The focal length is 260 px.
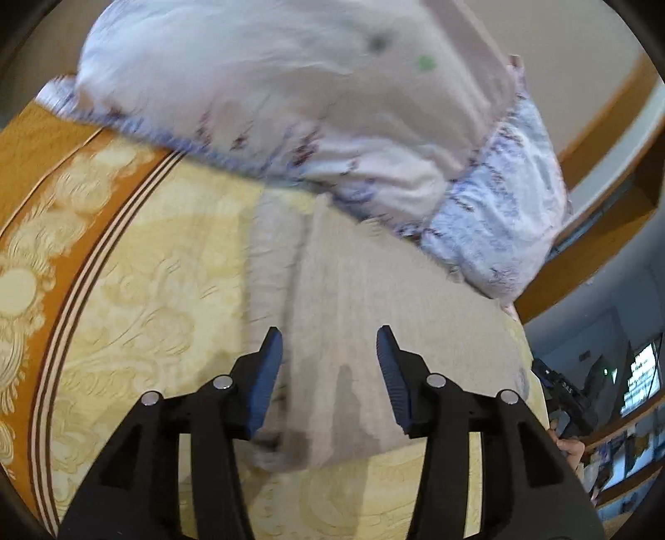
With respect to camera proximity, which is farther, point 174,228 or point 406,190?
point 406,190

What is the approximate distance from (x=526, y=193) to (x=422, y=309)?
1.064 feet

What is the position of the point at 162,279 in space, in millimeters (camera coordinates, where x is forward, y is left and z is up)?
(137, 107, -5)

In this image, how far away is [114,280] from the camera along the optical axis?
0.378 ft

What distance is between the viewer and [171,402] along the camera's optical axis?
0.212ft

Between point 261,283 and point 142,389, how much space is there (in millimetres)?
105

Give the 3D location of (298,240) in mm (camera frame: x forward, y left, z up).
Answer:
(216, 28, 26)

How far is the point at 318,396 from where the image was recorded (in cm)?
14.0

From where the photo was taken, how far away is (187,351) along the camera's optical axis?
0.124m

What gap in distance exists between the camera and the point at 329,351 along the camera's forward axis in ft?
0.543

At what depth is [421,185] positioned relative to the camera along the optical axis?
0.987 ft

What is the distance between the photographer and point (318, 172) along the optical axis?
0.255 metres

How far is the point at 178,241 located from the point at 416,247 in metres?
0.320

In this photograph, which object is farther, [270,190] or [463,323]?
[463,323]

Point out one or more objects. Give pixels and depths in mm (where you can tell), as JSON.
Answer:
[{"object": "yellow patterned bedspread", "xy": [146, 291], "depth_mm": 126}, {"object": "beige cable-knit sweater", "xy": [374, 299]}, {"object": "orange border band", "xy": [77, 261]}]

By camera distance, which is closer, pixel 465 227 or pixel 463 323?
pixel 463 323

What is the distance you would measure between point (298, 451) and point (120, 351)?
4.39 inches

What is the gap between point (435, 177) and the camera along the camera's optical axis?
0.311 metres
